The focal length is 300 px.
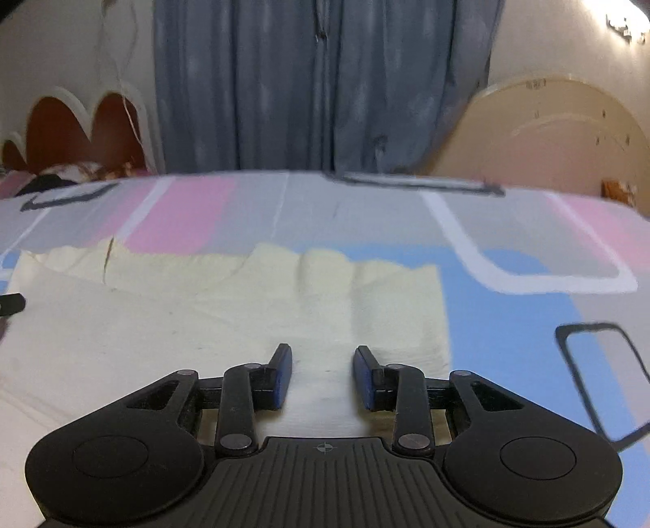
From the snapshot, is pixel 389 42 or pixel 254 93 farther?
pixel 254 93

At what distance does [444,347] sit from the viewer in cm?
15.6

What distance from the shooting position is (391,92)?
0.92 m

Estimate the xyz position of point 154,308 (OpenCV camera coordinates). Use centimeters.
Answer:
(-11.3, 2.0, 18.1)

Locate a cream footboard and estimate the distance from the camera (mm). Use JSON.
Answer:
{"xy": [548, 137], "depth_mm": 951}

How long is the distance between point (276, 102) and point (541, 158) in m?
1.18

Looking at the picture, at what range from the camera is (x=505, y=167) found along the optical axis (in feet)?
3.57

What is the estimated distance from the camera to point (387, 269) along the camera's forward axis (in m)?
0.21

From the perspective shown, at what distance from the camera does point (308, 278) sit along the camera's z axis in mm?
205

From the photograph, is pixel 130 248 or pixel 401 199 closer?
pixel 130 248

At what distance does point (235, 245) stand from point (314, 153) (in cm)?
100.4

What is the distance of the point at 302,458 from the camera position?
0.173 ft

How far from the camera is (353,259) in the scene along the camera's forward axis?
229 millimetres

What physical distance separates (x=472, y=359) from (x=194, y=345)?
0.16 meters

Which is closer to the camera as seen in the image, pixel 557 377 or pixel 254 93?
pixel 557 377

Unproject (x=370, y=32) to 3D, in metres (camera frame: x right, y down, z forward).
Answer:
(0.172, -0.875, 0.791)

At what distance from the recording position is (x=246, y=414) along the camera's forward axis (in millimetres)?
68

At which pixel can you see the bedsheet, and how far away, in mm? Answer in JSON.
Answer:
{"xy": [507, 325], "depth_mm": 179}

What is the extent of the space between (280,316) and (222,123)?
110.6 centimetres
